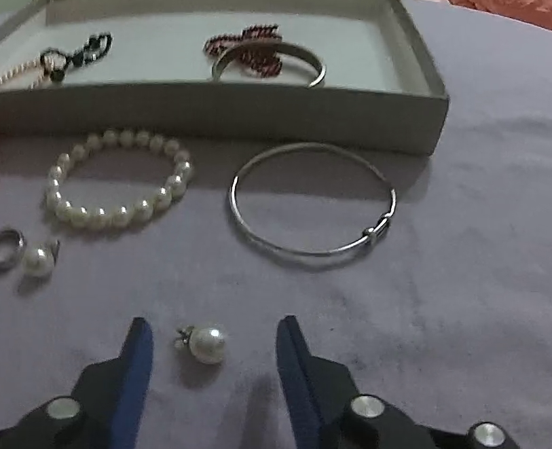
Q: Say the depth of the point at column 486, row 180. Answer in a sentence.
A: The distance from the camera to the point at column 486, row 180 comes out to 189 millimeters.
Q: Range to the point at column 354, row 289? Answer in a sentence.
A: From where the picture was taken, the point at column 354, row 289 is about 149 millimeters away.
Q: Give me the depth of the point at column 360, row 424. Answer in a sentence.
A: Relative to the camera, the point at column 360, row 424 sits at a depth of 73 millimeters.
